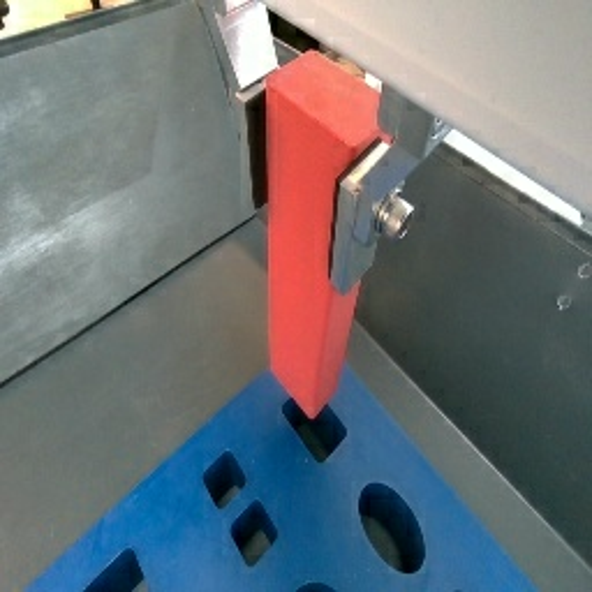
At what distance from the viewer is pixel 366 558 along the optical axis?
0.22 meters

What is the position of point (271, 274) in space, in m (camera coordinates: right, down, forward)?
(-0.009, -0.008, 0.183)

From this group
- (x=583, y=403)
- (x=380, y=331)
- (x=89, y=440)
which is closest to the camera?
(x=583, y=403)

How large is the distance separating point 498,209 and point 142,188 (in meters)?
0.34

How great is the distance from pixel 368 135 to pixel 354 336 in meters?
0.26

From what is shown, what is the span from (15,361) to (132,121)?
0.21 metres

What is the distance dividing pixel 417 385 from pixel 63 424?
315 millimetres

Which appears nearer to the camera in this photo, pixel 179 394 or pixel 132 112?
pixel 179 394

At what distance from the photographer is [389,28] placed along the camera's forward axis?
7.3 centimetres

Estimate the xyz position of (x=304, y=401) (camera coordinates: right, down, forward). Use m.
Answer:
(0.009, 0.049, 0.222)

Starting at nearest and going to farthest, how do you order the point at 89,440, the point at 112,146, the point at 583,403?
the point at 583,403, the point at 89,440, the point at 112,146

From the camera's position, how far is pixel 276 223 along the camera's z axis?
16.0 cm

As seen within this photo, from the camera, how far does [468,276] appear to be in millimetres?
280

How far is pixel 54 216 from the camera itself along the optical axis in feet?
1.14

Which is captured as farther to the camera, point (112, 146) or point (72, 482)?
point (112, 146)

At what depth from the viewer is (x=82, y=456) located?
11.61 inches

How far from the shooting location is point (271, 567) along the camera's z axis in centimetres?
21.2

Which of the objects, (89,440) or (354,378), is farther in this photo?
(89,440)

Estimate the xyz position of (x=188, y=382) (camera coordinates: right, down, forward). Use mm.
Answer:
(-93, 60, 332)

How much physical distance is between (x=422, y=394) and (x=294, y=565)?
0.567 ft

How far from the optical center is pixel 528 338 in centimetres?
25.9

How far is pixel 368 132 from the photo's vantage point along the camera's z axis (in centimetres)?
11.4

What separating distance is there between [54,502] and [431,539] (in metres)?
0.28
